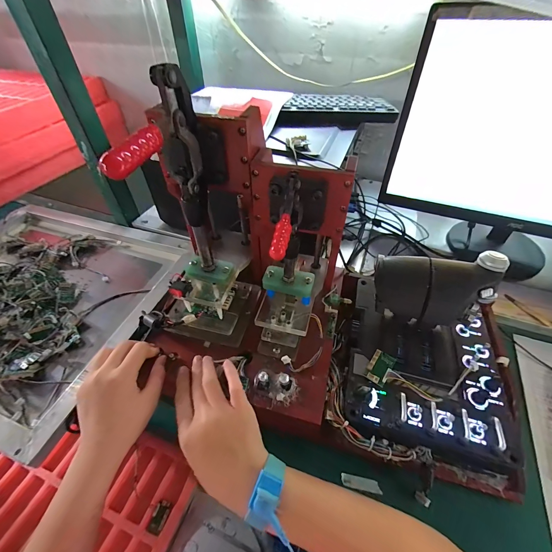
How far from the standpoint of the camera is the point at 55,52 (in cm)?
41.5

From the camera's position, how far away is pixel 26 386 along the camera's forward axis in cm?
40.6

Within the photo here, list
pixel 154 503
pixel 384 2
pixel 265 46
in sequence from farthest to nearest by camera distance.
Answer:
pixel 265 46, pixel 384 2, pixel 154 503

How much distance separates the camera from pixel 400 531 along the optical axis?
248 millimetres

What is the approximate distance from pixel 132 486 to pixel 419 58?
0.85 meters

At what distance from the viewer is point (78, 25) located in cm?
74.6

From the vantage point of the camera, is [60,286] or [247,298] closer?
[247,298]

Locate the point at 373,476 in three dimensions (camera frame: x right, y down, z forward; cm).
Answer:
(11.8, 24.0, 33.1)

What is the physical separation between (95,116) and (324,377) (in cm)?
58.3

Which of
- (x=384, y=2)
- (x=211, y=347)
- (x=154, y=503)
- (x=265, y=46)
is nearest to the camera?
(x=211, y=347)

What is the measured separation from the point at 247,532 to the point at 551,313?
25.35 inches

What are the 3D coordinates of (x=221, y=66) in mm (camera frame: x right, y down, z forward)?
(-148, -566, 743)

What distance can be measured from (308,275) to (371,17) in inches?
23.96

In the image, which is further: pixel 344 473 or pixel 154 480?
pixel 154 480

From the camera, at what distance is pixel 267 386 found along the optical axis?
0.33 m

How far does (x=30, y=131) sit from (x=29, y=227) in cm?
30.4

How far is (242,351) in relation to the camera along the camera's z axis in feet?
1.19

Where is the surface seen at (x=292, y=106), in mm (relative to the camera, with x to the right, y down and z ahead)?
(34, -340, 554)

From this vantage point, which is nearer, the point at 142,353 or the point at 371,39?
the point at 142,353

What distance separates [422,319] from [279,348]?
0.19 meters

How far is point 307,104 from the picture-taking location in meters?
0.57

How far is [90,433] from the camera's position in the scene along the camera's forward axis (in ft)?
0.89

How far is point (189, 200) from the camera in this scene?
0.28 m
